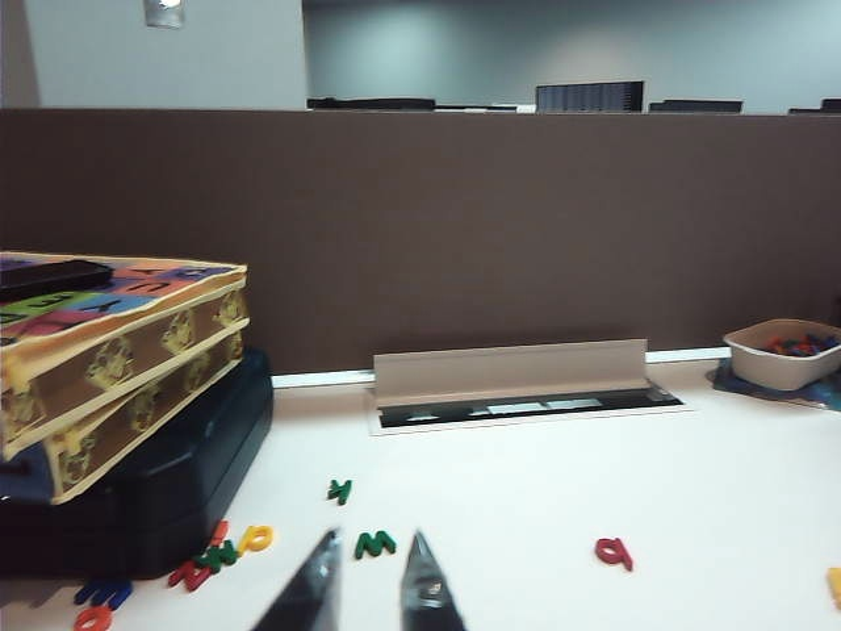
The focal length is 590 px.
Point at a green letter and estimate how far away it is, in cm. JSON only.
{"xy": [375, 542], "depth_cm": 47.4}
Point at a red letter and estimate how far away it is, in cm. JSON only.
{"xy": [614, 554], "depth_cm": 46.2}
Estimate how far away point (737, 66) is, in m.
3.514
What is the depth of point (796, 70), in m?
3.522
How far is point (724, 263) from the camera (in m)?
0.819
